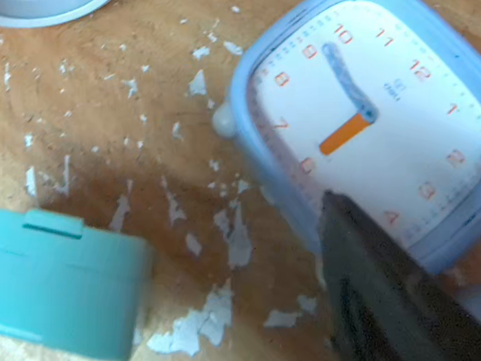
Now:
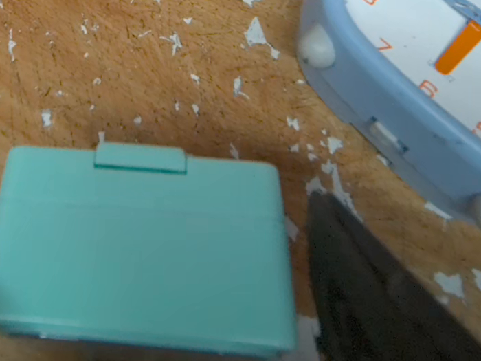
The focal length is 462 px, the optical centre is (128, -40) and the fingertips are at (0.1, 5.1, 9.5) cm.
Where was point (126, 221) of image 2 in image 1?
[38, 267]
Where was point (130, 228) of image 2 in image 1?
[39, 272]
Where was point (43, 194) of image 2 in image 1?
out of view
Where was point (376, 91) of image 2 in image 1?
[259, 167]
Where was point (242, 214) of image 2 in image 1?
[112, 274]
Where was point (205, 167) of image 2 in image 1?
[94, 236]
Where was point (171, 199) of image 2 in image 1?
[68, 255]
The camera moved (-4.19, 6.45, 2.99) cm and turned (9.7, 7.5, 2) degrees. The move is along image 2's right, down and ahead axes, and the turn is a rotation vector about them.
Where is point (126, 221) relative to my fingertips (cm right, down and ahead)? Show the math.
Same point in image 1: (38, 267)
Lens distortion: small, but non-square pixels can throw off triangulation
Depth ≈ 9.3 cm
Right of the camera ≈ 0.0 cm
Down from the camera ≈ 4.9 cm
Offset = (right, down, depth) − fingertips = (0.0, 4.9, 9.3) − (0.1, 5.1, 9.5) = (-0.1, -0.2, -0.2) cm
Between the fingers? yes
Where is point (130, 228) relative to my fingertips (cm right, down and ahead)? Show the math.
Same point in image 1: (39, 272)
Lens distortion: small, but non-square pixels can throw off triangulation
Depth ≈ 9.2 cm
Right of the camera ≈ 0.0 cm
Down from the camera ≈ 5.0 cm
Offset = (right, down, depth) − fingertips = (0.0, 5.0, 9.2) − (0.1, 5.1, 9.5) = (-0.1, -0.1, -0.3) cm
Between the fingers? yes
